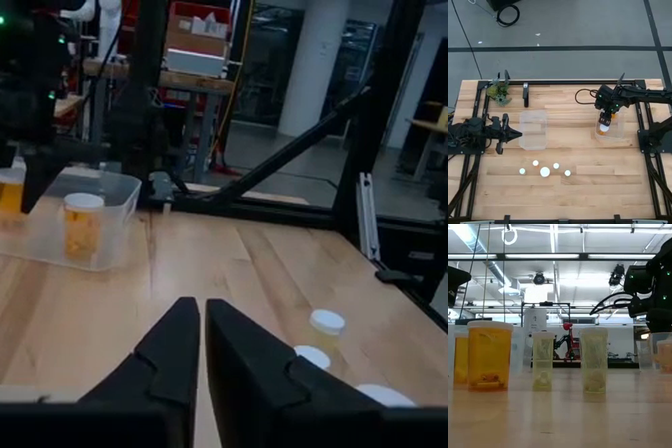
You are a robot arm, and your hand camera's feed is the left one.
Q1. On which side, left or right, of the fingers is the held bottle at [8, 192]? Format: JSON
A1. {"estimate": "left"}

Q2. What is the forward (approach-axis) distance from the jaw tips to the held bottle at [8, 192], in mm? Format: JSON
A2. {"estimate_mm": 393}

